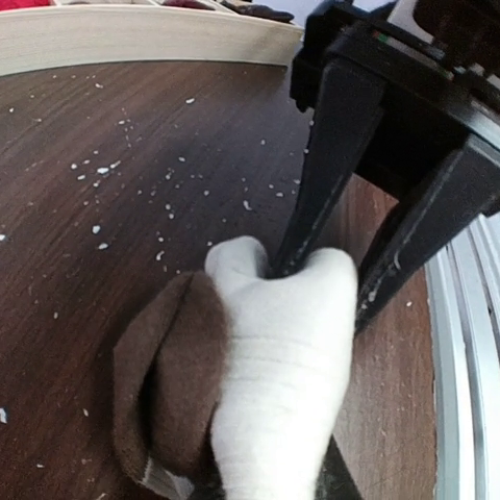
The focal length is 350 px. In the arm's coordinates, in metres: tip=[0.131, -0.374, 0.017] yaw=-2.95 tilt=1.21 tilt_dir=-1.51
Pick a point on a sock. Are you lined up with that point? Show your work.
Sock: pixel (289, 375)
Where the gripper would land if lowered straight down: (275, 438)
Offset right in the image ≈ -0.008 m, after correcting for the viewing angle (in raw pixels, the point is right of the landing spot)
Offset up in the image ≈ 0.007 m
Image right, in the arm's axes = (cos(yaw), sin(yaw)) = (cos(-2.95), sin(-2.95)) = (-0.982, -0.190)
Image up, in the arm's axes = (-sin(yaw), cos(yaw)) = (0.190, -0.982)
Move = offset right × image right + offset up × image up = -0.008 × (-0.982, -0.190) + 0.007 × (0.190, -0.982) = (0.009, -0.005) m
Target = tip + move = (0.131, -0.374) + (0.009, -0.005) = (0.140, -0.379) m
Length of the move = √(0.009² + (-0.005)²) = 0.010 m
Lined up (within 0.02 m)? 0.010 < 0.02, so yes
